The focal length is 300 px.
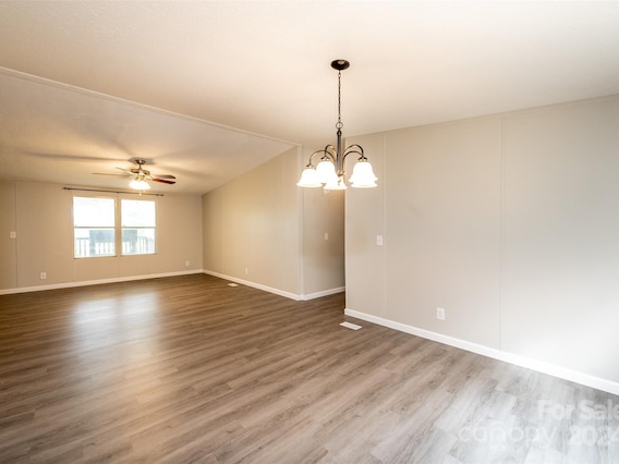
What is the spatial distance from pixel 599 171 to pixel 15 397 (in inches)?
206

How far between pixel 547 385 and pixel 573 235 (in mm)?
1355

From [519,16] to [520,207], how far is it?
1888mm

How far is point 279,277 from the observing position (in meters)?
5.76

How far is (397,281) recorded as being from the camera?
4036mm

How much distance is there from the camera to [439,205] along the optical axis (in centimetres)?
362

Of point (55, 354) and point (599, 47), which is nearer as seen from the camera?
point (599, 47)

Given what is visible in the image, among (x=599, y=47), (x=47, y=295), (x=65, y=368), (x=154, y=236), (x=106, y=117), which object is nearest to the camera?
(x=599, y=47)

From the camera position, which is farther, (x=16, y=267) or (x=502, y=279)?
(x=16, y=267)

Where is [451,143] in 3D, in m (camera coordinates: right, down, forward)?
(1.62, -1.02, 3.50)

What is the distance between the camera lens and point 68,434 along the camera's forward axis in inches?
77.4

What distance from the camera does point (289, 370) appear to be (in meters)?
2.89

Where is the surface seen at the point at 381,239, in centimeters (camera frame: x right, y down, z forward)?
(99, 10, 417)

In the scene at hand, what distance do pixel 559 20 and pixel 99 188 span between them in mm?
7794

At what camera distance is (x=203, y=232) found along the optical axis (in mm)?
8284

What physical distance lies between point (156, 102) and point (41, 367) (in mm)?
2875

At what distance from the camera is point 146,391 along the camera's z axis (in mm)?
2504

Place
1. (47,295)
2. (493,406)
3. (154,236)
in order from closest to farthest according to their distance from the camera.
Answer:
(493,406) < (47,295) < (154,236)

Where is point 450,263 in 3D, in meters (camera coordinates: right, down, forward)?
(1.64, 0.36, 3.56)

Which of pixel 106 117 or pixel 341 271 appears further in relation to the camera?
pixel 341 271

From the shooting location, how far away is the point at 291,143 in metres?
5.11

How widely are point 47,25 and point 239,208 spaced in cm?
495

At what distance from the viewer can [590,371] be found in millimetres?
2747
